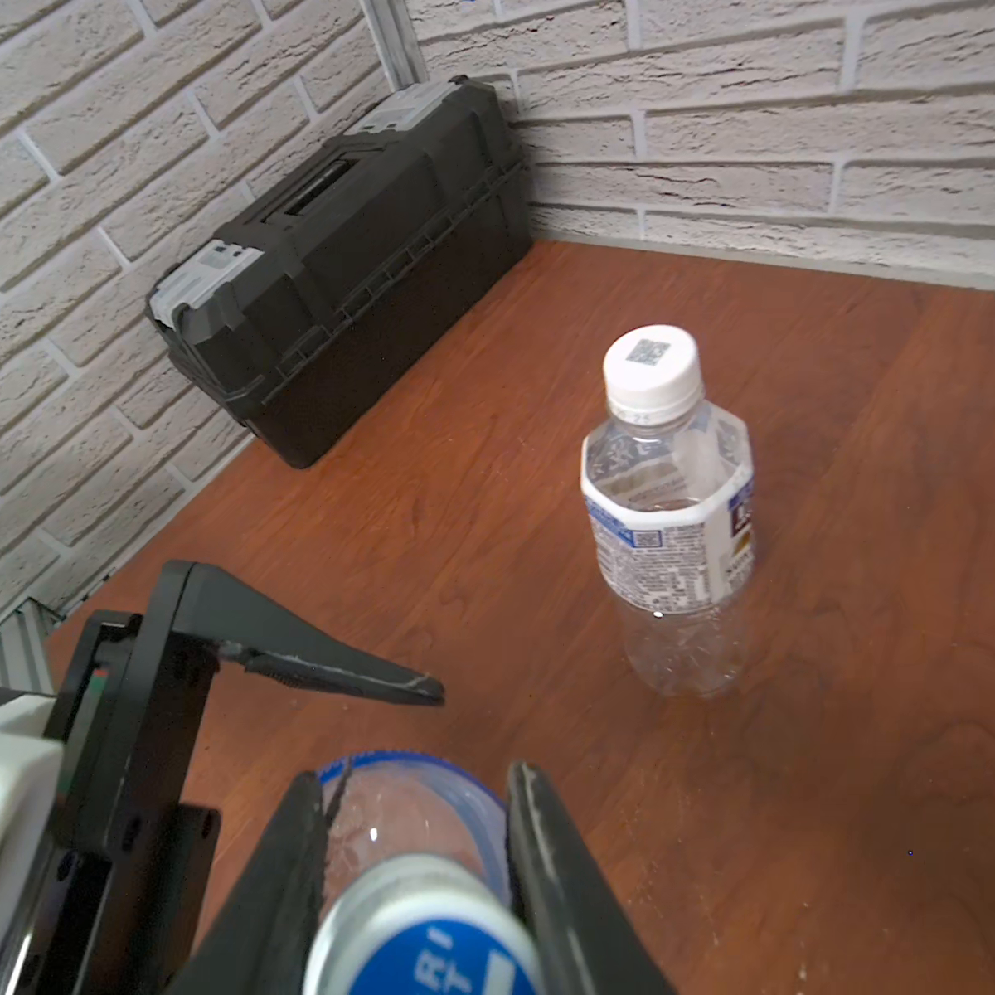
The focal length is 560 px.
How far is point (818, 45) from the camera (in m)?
0.40
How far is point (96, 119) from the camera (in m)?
0.53
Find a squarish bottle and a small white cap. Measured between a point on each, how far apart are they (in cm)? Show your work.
Squarish bottle: pixel (667, 461), depth ≈ 19.7 cm
Small white cap: pixel (650, 361), depth ≈ 18.3 cm
Gap in the image plane ≈ 3.2 cm
Depth gap = 19.7 - 18.3 = 1.4 cm
Straight-line distance = √(gap in the image plane² + depth gap²) = √(3.2² + 1.4²) = 3.5 cm
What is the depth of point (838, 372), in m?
0.41
